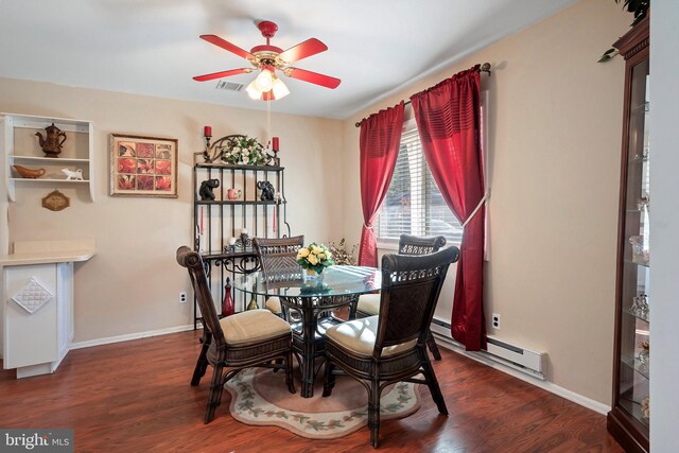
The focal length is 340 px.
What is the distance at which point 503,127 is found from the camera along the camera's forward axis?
8.82ft

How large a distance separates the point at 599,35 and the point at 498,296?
6.16 feet

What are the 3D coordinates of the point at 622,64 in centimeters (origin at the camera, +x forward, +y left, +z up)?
(200, -165, 95)

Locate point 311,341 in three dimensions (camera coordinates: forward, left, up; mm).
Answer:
(2430, 200, -813)

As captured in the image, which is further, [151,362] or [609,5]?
[151,362]

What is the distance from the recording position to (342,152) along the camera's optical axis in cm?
489

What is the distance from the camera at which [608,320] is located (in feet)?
6.83

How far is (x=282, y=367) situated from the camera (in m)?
2.43

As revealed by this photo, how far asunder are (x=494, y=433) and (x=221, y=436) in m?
1.56

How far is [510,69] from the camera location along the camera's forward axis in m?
2.62

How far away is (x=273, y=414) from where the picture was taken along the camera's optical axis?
84.7 inches

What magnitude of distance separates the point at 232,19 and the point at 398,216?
2.51m

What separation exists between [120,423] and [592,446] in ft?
8.86

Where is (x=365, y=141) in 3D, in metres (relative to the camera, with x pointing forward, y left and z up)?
(4.24, -0.32, 1.05)

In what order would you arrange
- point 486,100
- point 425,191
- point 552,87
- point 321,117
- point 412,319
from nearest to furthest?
point 412,319
point 552,87
point 486,100
point 425,191
point 321,117

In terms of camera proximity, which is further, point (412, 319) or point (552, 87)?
point (552, 87)

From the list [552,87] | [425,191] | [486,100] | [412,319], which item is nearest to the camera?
[412,319]

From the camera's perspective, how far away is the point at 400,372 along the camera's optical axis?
78.9 inches

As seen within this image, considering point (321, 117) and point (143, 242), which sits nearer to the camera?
point (143, 242)

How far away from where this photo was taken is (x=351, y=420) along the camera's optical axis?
81.9 inches

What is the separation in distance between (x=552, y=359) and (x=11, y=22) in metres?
4.38

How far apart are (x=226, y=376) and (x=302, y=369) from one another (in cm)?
53

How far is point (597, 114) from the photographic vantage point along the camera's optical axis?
2.12 m
